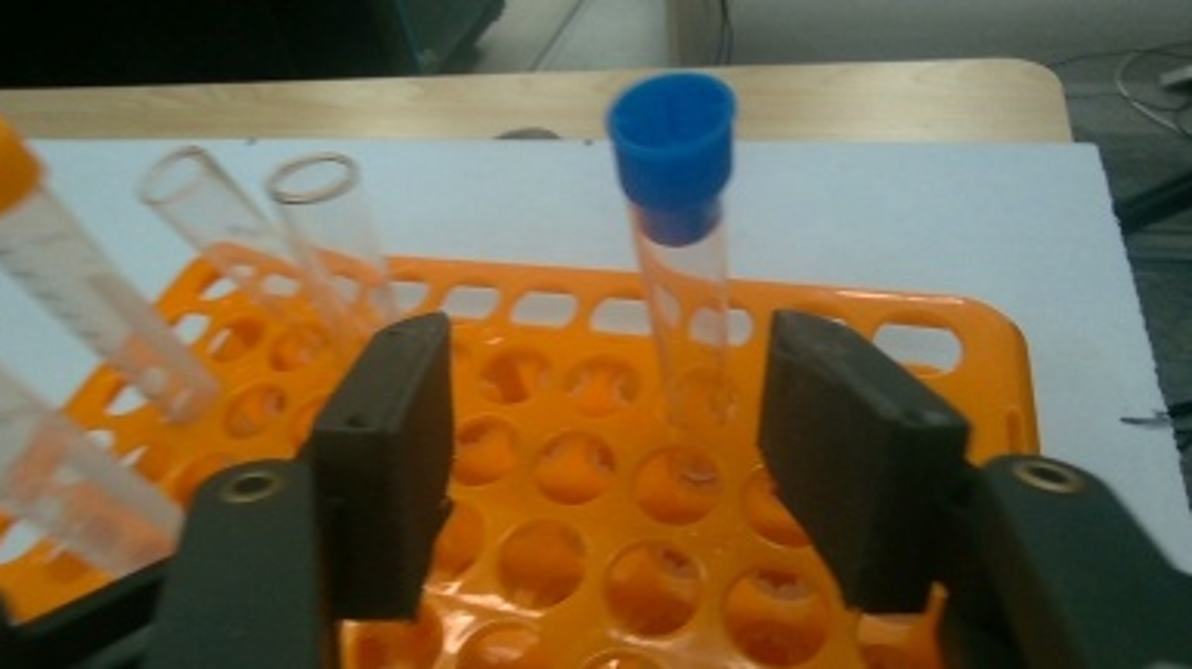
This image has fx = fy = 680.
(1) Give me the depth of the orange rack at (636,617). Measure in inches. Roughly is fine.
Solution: It's 5 in away.
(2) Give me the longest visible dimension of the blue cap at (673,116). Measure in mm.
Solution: It's 22 mm long.
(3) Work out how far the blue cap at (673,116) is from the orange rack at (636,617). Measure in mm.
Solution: Around 88 mm, point to point.
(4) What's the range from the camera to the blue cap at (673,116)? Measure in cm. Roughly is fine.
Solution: Looks like 9 cm.
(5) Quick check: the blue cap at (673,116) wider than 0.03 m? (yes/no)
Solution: no
